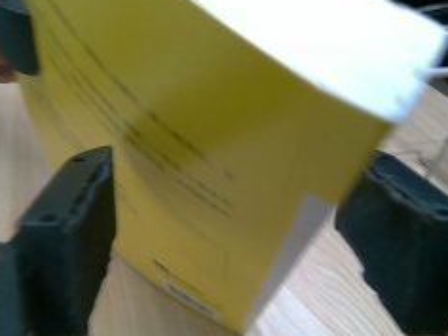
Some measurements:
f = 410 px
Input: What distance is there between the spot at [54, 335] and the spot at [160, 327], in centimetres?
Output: 17.0 cm
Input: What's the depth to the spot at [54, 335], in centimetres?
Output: 7.1 cm
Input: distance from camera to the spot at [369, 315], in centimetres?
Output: 26.2 cm
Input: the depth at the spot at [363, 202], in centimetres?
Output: 8.7 cm
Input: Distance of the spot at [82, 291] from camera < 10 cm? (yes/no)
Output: Yes
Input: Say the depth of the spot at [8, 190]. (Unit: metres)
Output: 0.286 m
